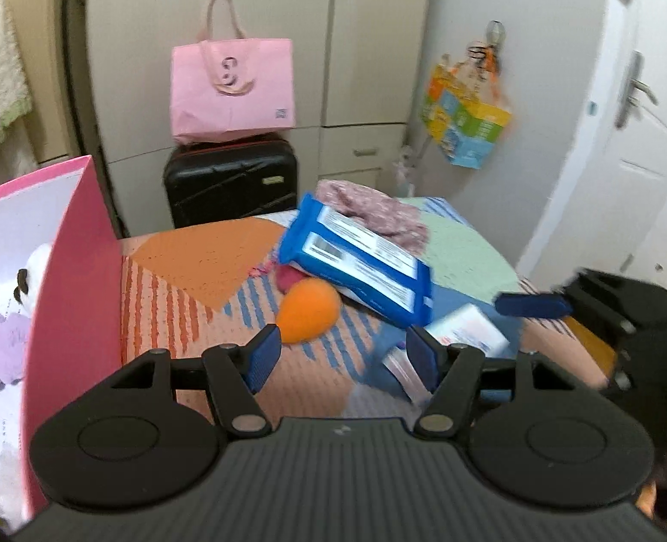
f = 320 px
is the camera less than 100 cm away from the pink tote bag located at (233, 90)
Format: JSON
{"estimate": true}
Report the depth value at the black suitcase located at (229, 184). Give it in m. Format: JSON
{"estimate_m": 0.721}
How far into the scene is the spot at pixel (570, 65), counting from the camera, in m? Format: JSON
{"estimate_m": 0.432}
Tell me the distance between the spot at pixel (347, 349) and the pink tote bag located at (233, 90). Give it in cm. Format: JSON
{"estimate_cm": 70.2}
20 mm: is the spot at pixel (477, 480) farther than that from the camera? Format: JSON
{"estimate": true}
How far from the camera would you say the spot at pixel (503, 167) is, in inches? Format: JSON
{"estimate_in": 28.3}
